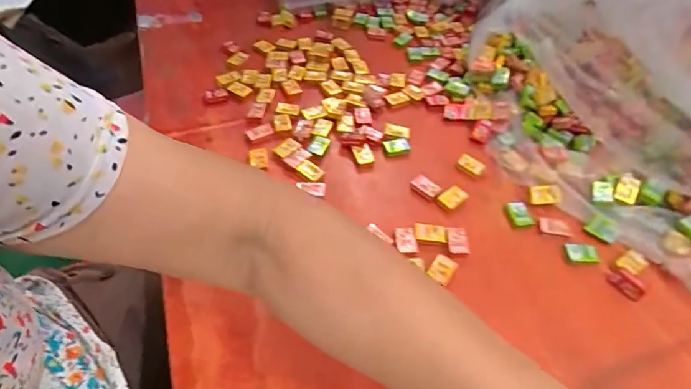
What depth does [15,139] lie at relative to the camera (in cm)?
15.1

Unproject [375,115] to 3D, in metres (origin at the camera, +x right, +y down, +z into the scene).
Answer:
(0.032, -0.084, 0.462)

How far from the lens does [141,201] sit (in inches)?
7.59

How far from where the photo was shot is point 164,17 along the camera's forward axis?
1.833 feet

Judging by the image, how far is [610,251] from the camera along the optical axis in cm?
37.3

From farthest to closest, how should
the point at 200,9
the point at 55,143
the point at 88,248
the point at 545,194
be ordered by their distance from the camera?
1. the point at 200,9
2. the point at 545,194
3. the point at 88,248
4. the point at 55,143

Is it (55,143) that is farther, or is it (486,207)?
(486,207)

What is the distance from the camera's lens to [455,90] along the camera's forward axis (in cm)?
49.1

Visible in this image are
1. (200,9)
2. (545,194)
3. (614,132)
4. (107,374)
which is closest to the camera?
(107,374)

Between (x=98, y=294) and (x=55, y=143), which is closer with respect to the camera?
(x=55, y=143)

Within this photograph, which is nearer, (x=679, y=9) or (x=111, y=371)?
(x=111, y=371)

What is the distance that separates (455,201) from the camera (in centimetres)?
39.5

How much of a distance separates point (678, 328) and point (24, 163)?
423 mm

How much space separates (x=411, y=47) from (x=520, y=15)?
0.430 feet

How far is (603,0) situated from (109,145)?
0.51 meters

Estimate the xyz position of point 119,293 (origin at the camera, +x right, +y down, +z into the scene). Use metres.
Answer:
(-0.208, 0.091, 0.399)

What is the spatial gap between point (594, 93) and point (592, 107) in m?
0.03

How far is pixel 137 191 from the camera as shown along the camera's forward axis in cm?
18.9

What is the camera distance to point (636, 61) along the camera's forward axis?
477 millimetres

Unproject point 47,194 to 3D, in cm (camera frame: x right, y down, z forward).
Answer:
(-11.3, 0.0, 16.4)

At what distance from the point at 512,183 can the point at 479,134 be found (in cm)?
6.4

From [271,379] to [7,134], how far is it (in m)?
0.22

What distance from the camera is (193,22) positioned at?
0.58 meters
